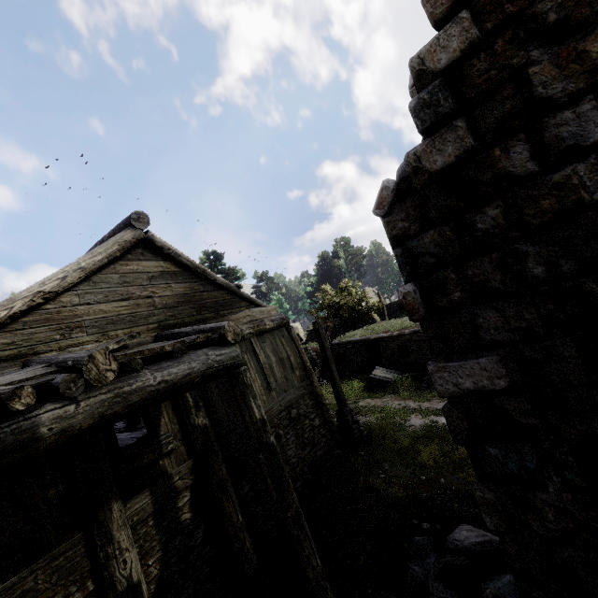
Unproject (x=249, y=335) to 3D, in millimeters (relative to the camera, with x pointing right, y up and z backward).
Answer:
(-1483, -1116, -9039)

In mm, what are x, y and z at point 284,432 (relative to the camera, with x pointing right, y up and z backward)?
(-430, -3949, -8867)

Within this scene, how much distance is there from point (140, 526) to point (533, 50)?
321 inches

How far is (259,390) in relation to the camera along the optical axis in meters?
8.64

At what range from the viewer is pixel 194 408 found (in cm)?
660

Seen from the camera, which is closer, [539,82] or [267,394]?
[539,82]

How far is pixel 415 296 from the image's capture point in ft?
10.1

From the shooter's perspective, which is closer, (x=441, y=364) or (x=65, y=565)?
(x=441, y=364)

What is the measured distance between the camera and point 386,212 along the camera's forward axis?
3.27m

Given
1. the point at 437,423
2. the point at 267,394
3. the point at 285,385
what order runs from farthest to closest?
1. the point at 437,423
2. the point at 285,385
3. the point at 267,394

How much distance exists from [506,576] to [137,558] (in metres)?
5.76

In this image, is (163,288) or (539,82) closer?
(539,82)

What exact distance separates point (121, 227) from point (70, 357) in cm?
411

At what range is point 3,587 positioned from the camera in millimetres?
3928

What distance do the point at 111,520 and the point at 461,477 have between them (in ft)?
25.9

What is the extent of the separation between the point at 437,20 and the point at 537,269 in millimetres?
2426

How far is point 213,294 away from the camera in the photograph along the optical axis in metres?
8.61

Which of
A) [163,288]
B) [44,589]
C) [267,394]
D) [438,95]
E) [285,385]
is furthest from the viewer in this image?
[285,385]

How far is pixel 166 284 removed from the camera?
24.5 ft

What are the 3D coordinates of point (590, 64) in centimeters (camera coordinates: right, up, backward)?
(207, 167, -213)

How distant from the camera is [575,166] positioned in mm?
2230

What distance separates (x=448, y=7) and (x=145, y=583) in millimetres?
8527

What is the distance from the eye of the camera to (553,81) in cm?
227
